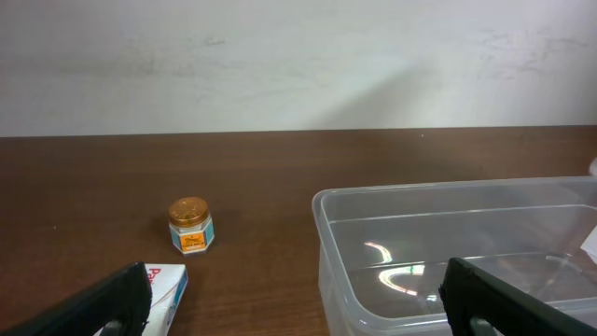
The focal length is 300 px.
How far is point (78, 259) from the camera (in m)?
0.31
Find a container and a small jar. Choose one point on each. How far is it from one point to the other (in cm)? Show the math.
Container: pixel (513, 224), depth ≈ 33.0 cm
Small jar: pixel (191, 225), depth ≈ 30.5 cm
Difference in the image plane ≈ 34.4 cm
Depth difference = 33.0 - 30.5 = 2.5 cm
Distance = sqrt(difference in the image plane^2 + depth difference^2) = sqrt(34.4^2 + 2.5^2) = 34.5 cm
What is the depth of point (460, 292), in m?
0.09
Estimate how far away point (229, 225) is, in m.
0.37
